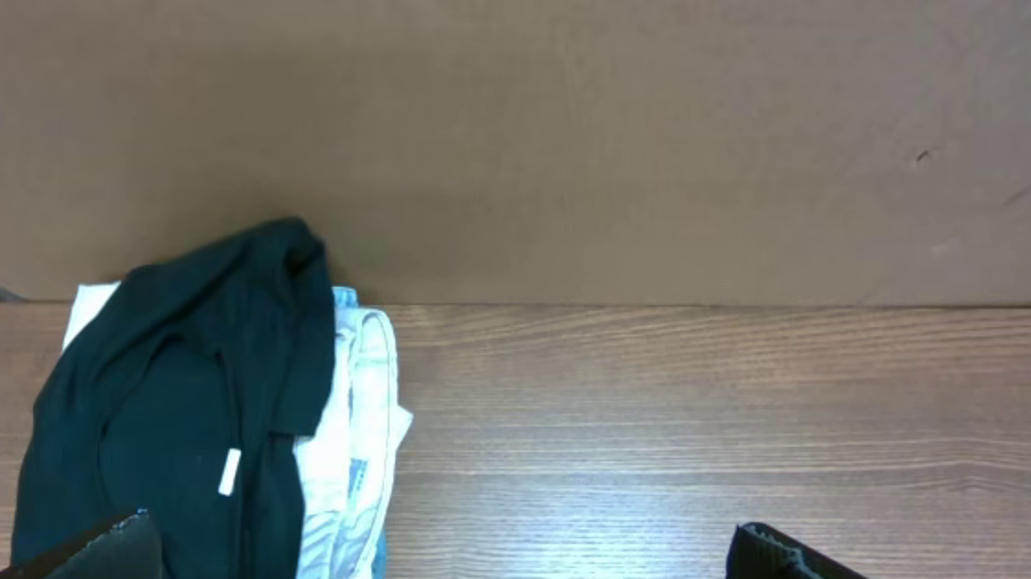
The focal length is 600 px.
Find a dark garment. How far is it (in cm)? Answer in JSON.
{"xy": [190, 377], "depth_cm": 39.3}
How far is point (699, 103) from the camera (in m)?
0.332
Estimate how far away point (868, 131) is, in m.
0.350
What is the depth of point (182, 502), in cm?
35.7
